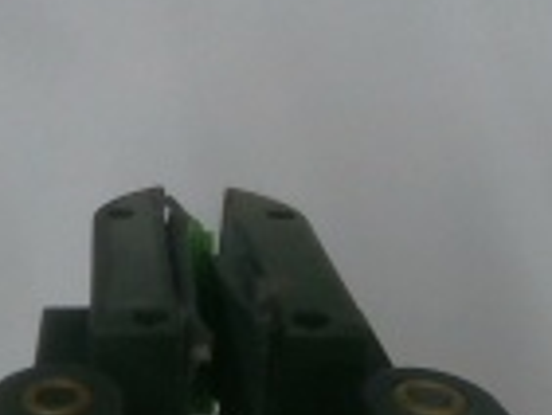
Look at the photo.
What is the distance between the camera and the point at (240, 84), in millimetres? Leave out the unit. 191
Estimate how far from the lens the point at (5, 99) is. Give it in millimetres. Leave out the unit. 182
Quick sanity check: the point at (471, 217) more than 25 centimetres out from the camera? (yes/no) no
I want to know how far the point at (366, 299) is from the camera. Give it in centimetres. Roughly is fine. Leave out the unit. 18
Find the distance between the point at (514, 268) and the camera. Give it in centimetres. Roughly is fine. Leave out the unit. 18
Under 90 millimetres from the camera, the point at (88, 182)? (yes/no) no
